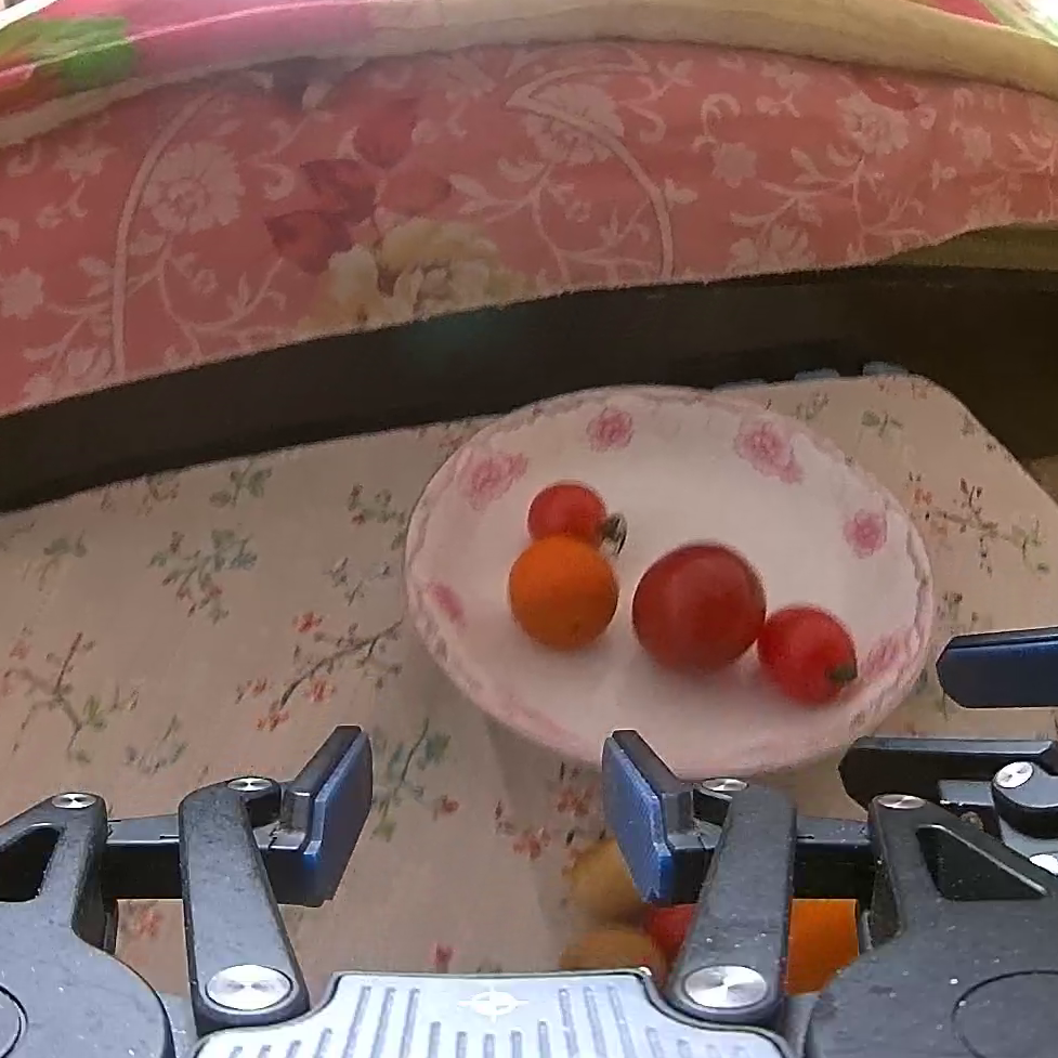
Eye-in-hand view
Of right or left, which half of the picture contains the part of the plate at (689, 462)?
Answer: right
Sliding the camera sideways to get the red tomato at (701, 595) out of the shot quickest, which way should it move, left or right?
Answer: left
